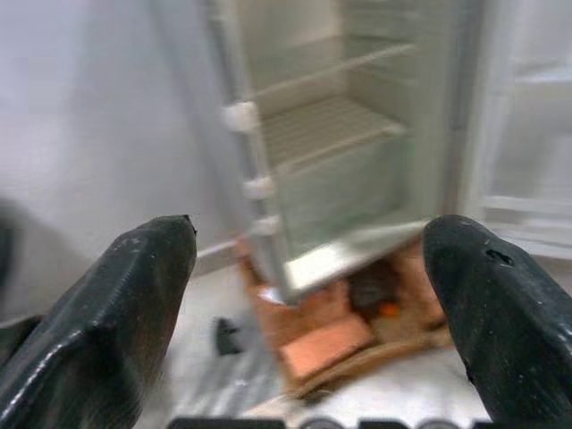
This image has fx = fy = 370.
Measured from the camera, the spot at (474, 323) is 0.08m away.
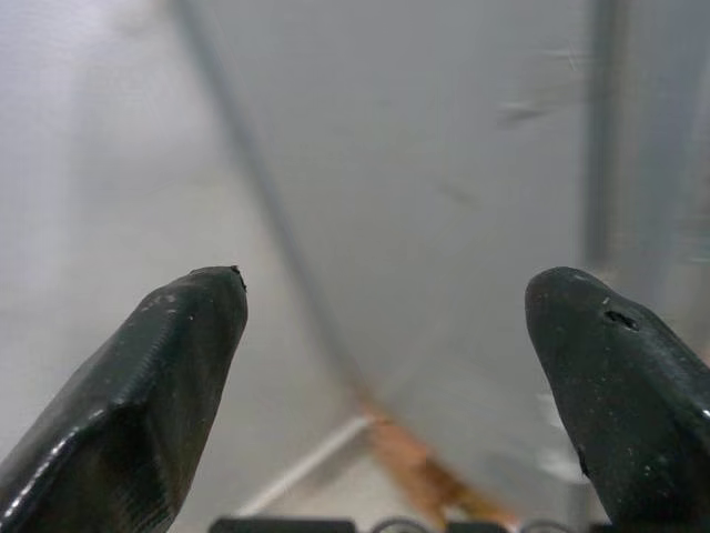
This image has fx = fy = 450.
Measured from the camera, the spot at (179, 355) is 0.07m away.
